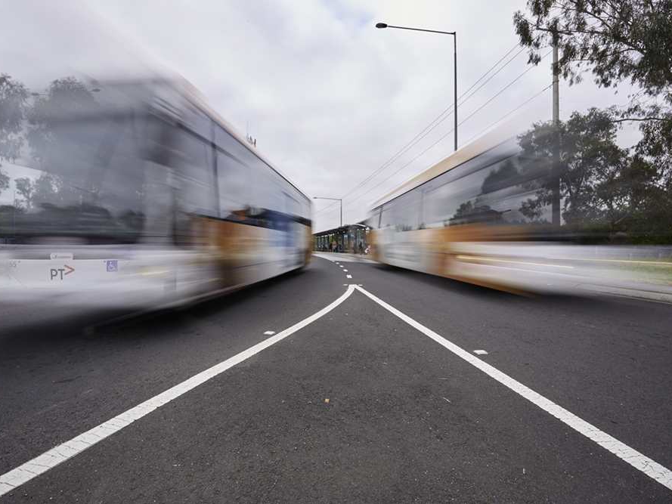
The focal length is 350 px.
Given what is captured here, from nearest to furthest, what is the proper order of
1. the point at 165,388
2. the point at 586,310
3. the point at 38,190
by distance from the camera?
1. the point at 165,388
2. the point at 38,190
3. the point at 586,310

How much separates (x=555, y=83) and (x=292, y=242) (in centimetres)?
1149

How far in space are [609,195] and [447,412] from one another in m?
19.9

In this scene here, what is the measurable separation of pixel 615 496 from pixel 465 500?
70cm

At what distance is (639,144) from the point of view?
12.5 metres

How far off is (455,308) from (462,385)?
3635 mm

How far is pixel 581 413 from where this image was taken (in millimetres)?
2477

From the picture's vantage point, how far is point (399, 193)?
13.9m

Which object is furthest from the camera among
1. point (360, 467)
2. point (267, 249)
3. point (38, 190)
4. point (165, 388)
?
point (267, 249)

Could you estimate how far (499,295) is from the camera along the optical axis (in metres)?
8.09

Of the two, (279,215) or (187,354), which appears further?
(279,215)

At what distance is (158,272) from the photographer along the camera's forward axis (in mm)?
4379

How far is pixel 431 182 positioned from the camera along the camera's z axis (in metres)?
10.6

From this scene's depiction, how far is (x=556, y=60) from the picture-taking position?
13573 millimetres

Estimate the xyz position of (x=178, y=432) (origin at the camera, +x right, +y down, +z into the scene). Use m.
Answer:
(-0.97, 1.12, 2.18)

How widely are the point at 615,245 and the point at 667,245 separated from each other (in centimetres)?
2843

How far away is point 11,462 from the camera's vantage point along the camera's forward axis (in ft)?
6.10

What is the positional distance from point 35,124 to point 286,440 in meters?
5.15

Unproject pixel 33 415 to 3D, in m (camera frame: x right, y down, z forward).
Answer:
(-2.04, 1.11, 2.37)

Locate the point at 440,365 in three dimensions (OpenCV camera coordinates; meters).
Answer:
(1.01, 1.10, 3.44)

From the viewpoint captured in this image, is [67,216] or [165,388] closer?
[165,388]

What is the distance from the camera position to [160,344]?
4.08 m

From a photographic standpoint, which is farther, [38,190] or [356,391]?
[38,190]
